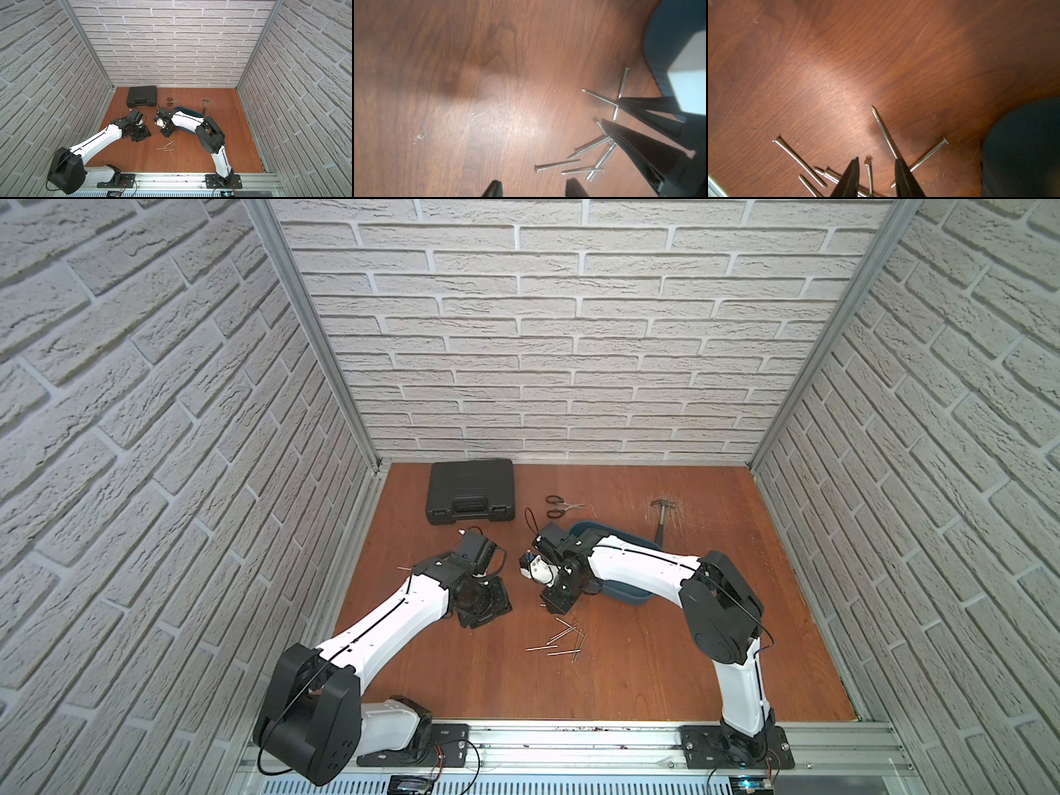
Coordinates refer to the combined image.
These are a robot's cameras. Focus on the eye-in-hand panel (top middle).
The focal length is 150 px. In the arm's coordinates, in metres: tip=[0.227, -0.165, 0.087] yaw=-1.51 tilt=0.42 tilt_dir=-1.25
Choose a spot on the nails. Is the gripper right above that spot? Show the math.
Nails: pixel (602, 159)
Where the gripper would land: (508, 121)
Error right in the picture ≈ 0.144 m
Error up in the picture ≈ -0.096 m
Picture right, in the arm's axes = (cos(yaw), sin(yaw)) = (cos(-1.51), sin(-1.51)) = (0.061, -0.998)
Picture up, in the arm's axes = (-sin(yaw), cos(yaw)) = (0.998, 0.061)
Move = error right * picture right + error up * picture up = 0.144 * (0.061, -0.998) + (-0.096) * (0.998, 0.061) = (-0.087, -0.150) m
Target = tip + move = (0.227, -0.165) + (-0.087, -0.150) = (0.140, -0.315) m
Distance to move = sqrt((-0.087)^2 + (-0.150)^2) = 0.173 m
Lined up (within 0.02 m)? 0.173 >= 0.02, so no
